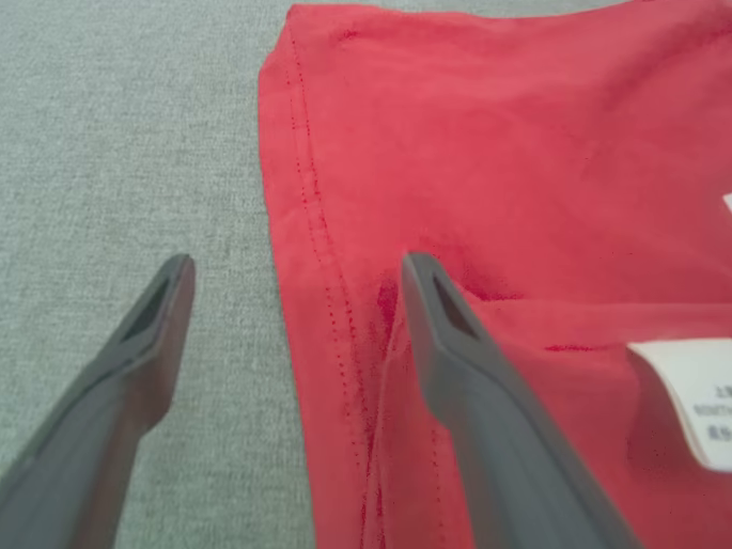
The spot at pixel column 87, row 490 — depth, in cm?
Around 6.0 centimeters.

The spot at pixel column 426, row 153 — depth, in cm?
Around 18.1 centimeters.

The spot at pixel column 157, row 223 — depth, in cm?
Around 15.4 centimeters.

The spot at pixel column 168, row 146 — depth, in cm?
Around 17.3 centimeters.

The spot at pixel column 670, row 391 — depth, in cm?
Around 12.3 centimeters.

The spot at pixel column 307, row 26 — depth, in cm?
Around 21.1 centimeters.

